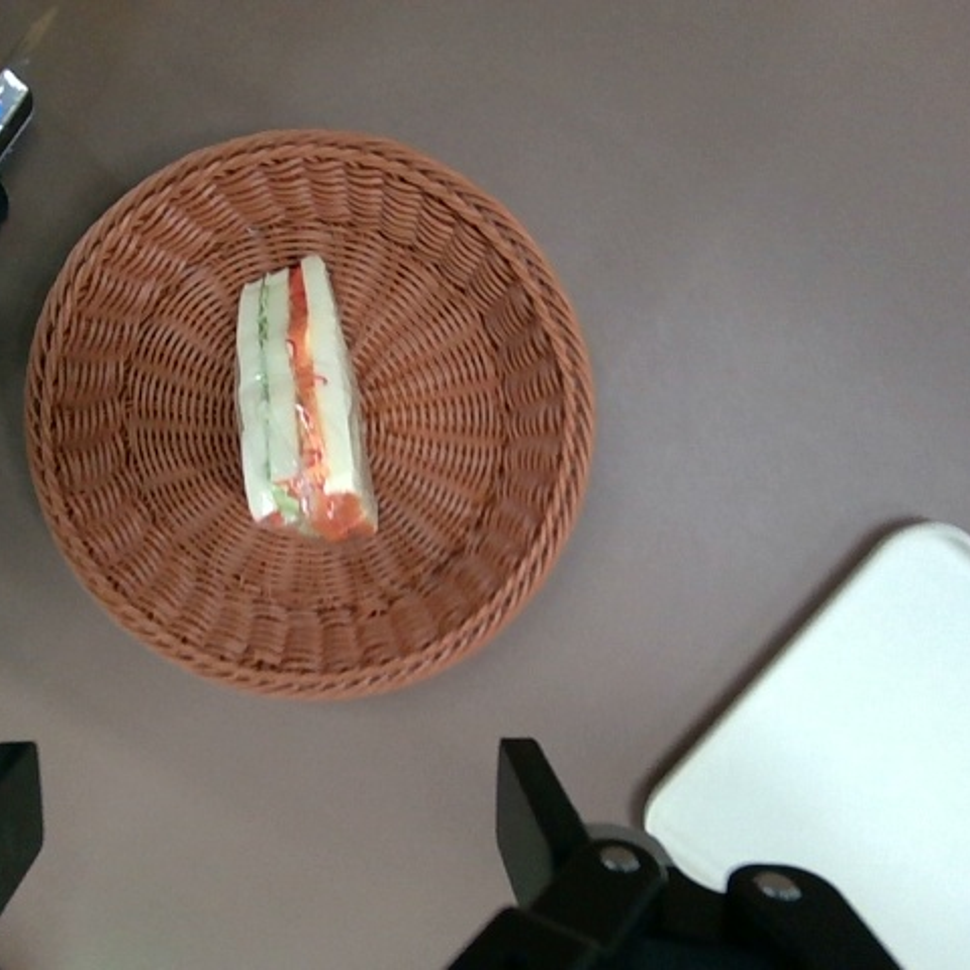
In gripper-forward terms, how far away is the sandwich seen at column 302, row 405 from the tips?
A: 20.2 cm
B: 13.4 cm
A

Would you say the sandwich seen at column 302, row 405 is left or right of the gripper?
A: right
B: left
B

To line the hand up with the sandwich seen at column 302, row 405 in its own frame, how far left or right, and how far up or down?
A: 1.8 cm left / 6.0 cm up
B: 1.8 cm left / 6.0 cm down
A

